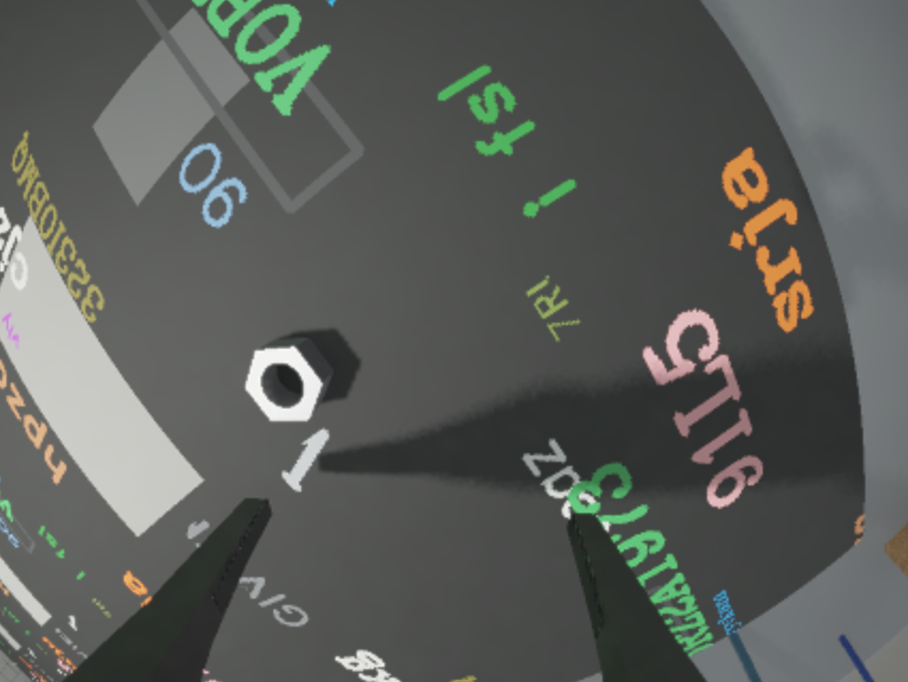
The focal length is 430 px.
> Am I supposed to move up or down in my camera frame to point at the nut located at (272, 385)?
Up
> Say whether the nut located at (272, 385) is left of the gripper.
Yes
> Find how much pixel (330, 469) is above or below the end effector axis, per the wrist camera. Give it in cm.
Up: 0.1cm
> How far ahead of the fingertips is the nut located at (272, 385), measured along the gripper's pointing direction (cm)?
Approximately 1.6cm
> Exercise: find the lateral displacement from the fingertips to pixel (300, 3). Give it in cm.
Left: 3.1cm
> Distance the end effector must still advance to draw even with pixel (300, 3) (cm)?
Approximately 2.7cm
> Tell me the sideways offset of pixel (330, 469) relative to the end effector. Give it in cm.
Left: 2.7cm
